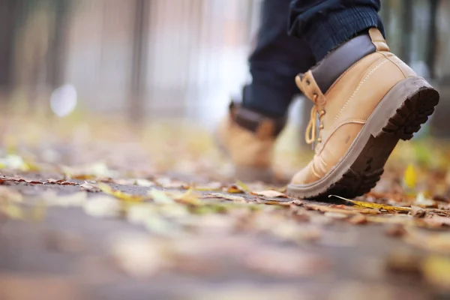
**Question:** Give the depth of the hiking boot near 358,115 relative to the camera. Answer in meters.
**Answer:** Roughly 1.092m

